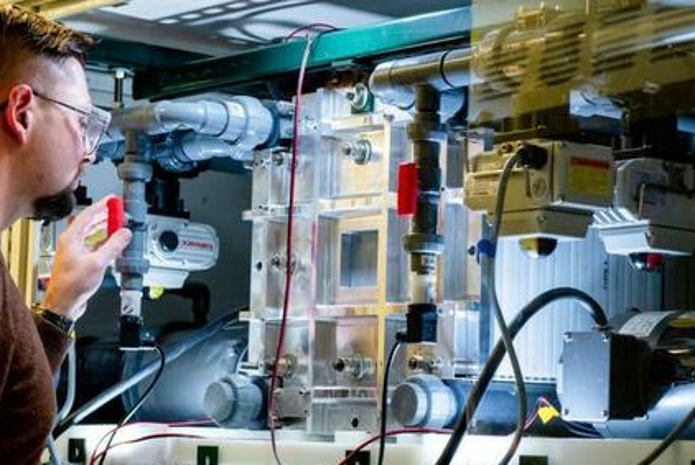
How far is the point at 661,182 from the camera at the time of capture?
2412 mm

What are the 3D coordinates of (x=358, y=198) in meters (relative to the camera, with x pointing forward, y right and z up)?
(3.06, 0.02, 0.06)

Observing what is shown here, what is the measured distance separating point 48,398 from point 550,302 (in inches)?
31.5

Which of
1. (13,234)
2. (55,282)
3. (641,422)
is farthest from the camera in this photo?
(13,234)

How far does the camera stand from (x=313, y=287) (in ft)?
10.3

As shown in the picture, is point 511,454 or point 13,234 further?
point 13,234

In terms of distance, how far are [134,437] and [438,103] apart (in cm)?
96

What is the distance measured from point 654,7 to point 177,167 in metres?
1.34

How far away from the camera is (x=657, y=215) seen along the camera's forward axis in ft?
7.93

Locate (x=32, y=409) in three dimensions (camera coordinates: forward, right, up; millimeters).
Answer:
(2243, -433, -243)

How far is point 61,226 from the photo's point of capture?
3472 millimetres

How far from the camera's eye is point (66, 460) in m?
3.31

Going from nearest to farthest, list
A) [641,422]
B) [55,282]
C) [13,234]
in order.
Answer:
[641,422]
[55,282]
[13,234]

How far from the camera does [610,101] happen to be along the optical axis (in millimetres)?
2432

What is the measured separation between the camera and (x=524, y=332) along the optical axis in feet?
8.52

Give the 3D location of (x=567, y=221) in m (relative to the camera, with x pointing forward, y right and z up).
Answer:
(2.44, 0.33, 0.02)

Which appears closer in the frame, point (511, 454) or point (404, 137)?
point (511, 454)

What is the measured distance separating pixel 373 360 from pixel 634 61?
2.86 feet

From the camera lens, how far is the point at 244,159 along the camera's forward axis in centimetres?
342

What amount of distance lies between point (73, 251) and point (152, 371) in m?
0.62

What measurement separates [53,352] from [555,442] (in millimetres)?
885

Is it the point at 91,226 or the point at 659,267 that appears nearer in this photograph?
the point at 659,267

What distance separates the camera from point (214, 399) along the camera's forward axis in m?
3.25
